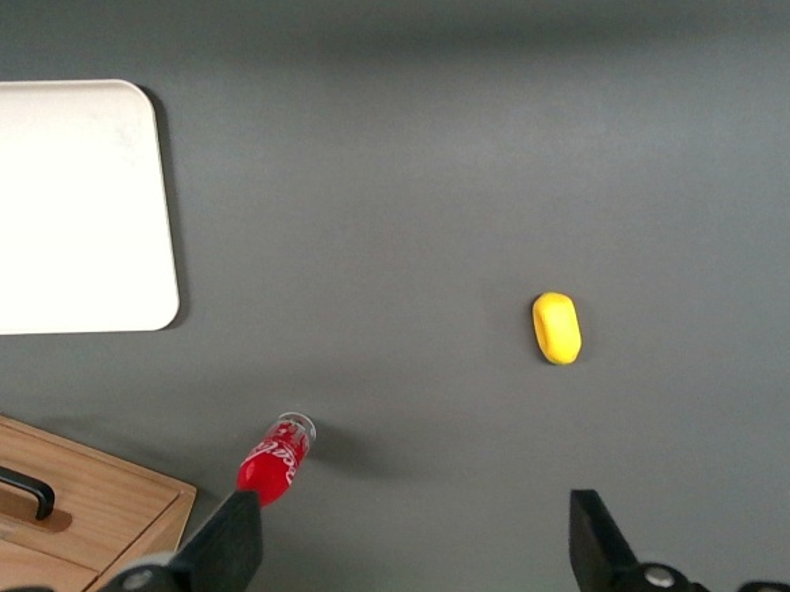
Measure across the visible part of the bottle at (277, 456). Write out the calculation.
Actual span ≈ 4.6 cm
Edges: (260, 443), (296, 470)
Span in pixels = sqrt((296 - 260)^2 + (470 - 443)^2) = 45 px
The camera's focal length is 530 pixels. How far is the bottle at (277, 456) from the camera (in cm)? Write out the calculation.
Depth = focal length * actual span / span in pixels = 530 * 4.6 / 45 = 54.2 cm
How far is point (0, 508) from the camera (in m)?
0.50
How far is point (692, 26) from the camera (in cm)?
54.6
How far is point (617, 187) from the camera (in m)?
0.58
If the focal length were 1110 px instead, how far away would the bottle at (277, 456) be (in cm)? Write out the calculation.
Depth = focal length * actual span / span in pixels = 1110 * 4.6 / 45 = 113.5 cm
